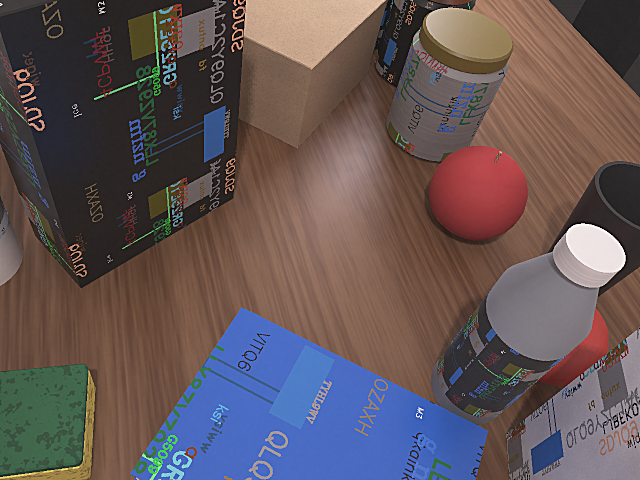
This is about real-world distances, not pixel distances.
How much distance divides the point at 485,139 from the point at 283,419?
0.38 meters

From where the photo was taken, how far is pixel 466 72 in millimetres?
466

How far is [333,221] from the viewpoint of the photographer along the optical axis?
1.569 feet

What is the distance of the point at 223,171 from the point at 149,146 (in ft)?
0.29

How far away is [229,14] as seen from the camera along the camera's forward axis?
33.3 cm

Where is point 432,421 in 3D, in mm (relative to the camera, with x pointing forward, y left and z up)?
(363, -74, -119)

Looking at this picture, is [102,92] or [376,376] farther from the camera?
[376,376]

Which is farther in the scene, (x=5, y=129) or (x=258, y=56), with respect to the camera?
(x=258, y=56)

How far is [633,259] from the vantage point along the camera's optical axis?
39.7cm

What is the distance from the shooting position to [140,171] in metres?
0.36

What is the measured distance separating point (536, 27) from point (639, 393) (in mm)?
631

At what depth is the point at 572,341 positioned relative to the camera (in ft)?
0.96

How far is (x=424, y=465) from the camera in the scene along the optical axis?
344 mm

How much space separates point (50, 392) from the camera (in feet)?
1.04

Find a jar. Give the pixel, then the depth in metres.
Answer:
[448, 82], 0.471 metres

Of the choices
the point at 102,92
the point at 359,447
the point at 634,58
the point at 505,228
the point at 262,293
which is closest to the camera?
the point at 102,92

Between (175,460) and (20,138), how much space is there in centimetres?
20.2

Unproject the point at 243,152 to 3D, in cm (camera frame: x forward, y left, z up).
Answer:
(51.2, 7.1, 8.1)
